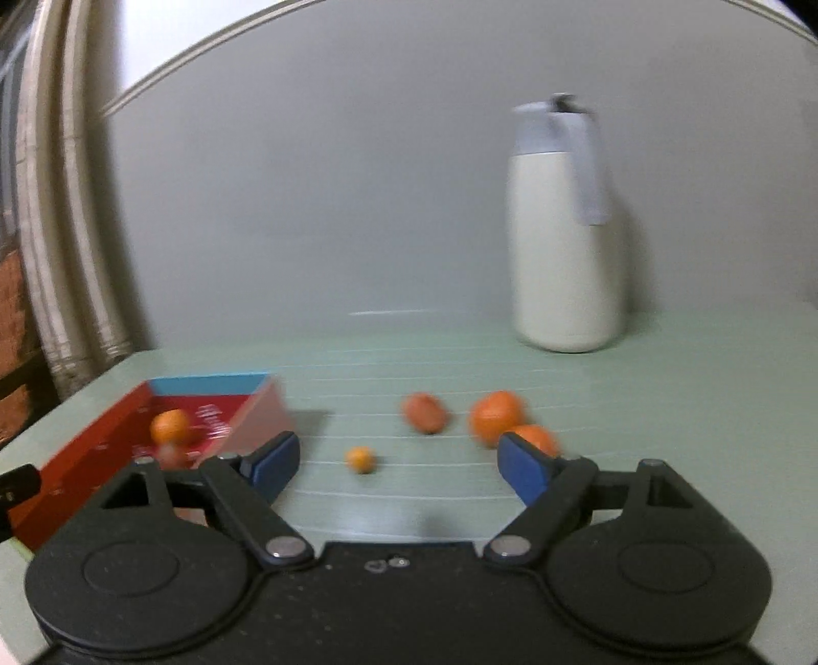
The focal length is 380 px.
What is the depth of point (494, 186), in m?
0.45
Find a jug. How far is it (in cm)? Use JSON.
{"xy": [563, 230], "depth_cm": 32.9}
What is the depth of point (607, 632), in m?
0.03
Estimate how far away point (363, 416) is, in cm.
33.8
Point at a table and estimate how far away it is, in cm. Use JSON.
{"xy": [690, 389], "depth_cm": 27.1}
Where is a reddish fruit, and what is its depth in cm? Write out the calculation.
Pixel: (426, 412)
Endpoints: (406, 397), (443, 429)
Size in pixels = sqrt((443 - 406)^2 + (429 - 397)^2) = 49 px
Real size: about 3.8 cm
Distance from the camera = focal length * real size / size in pixels = 380 * 3.8 / 49 = 29.5 cm
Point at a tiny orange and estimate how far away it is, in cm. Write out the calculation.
Pixel: (361, 459)
Endpoints: (345, 460), (377, 460)
Size in pixels = 377 - 345 = 32 px
Real size: about 2.3 cm
Distance from the camera = focal length * real size / size in pixels = 380 * 2.3 / 32 = 27.3 cm
